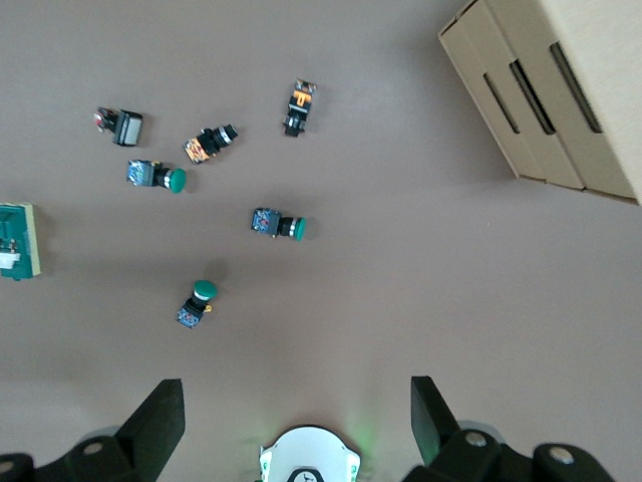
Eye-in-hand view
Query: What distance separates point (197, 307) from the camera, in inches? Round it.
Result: 25 in
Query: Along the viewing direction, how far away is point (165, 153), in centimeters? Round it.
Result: 59 cm
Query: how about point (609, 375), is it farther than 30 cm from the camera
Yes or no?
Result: Yes
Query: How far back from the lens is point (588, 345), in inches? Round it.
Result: 26 in
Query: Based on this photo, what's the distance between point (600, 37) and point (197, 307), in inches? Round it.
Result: 24 in
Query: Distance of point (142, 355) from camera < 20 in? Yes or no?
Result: No
